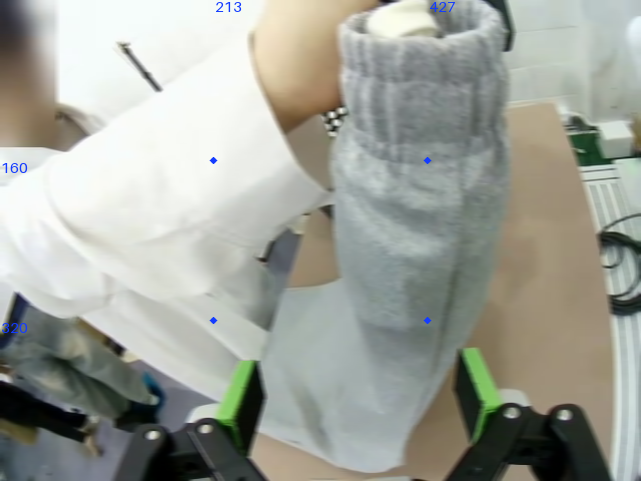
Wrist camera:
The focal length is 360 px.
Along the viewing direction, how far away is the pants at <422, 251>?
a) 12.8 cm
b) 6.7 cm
a)

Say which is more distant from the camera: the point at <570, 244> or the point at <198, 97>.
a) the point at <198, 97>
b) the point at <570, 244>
b)

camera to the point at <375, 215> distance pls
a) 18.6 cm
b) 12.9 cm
b)

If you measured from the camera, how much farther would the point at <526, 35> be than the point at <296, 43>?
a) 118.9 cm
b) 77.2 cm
a)

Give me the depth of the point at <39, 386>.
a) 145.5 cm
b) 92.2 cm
a)

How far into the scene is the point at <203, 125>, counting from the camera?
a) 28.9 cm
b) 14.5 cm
b)

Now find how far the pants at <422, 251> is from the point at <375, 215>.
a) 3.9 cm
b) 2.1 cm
b)

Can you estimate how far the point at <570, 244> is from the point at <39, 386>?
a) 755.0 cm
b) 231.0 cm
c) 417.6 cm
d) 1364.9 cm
b)

